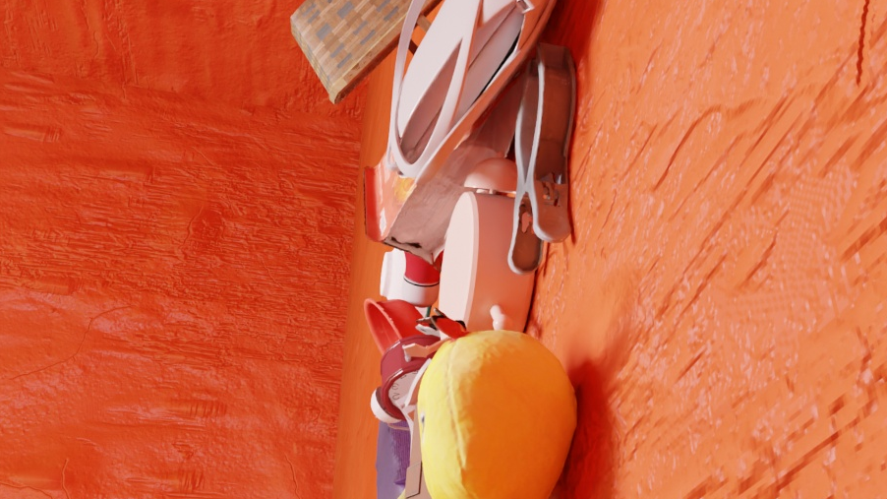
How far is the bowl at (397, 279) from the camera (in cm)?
120.9
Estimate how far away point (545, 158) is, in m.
0.605
